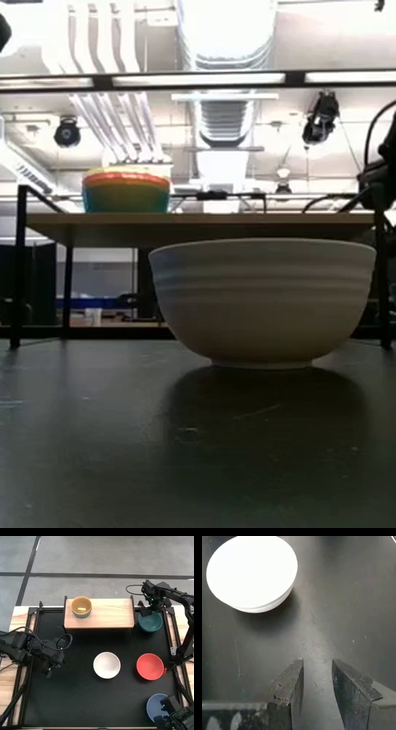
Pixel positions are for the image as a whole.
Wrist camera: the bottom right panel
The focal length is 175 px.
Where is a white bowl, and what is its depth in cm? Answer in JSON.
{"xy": [251, 572], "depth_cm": 30.3}
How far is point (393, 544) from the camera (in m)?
0.39
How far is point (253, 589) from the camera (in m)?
0.28
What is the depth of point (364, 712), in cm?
6.2
